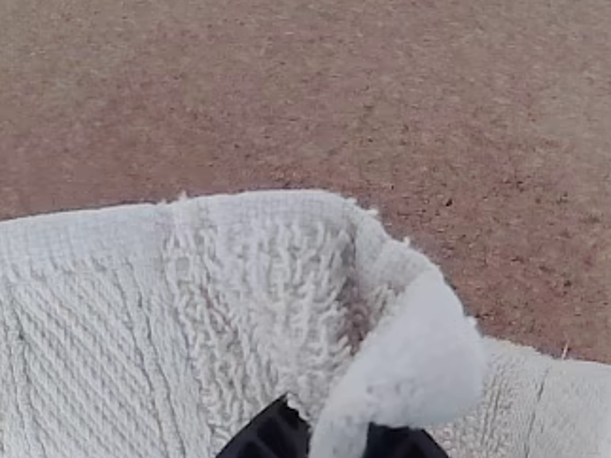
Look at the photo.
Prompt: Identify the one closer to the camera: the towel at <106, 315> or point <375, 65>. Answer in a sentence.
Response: Comparing the towel at <106, 315> with point <375, 65>, the nearer to the camera is the towel at <106, 315>.

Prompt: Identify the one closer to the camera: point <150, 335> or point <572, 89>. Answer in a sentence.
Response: Comparing point <150, 335> with point <572, 89>, the nearer to the camera is point <150, 335>.

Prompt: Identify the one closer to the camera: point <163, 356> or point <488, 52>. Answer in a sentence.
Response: Comparing point <163, 356> with point <488, 52>, the nearer to the camera is point <163, 356>.

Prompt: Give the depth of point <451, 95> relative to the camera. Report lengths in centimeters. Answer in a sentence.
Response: The estimated depth of point <451, 95> from the camera is 25.5 centimetres.

